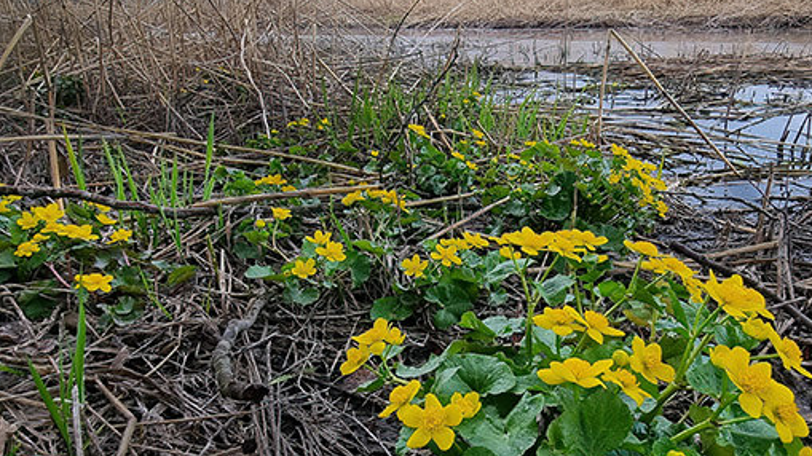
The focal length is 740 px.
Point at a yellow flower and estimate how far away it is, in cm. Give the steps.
Pixel: (575, 372)
Edges: (538, 373), (611, 367)
Size in pixels = sqrt((611 - 538)**2 + (373 - 367)**2) = 73 px
True size ~ 4.3 cm
Distance = focal length * true size / size in pixels = 740 * 4.3 / 73 = 43.6 cm
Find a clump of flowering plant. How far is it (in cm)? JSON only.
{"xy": [599, 439], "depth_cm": 44.0}
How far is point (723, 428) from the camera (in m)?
0.456
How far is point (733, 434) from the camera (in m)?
0.455
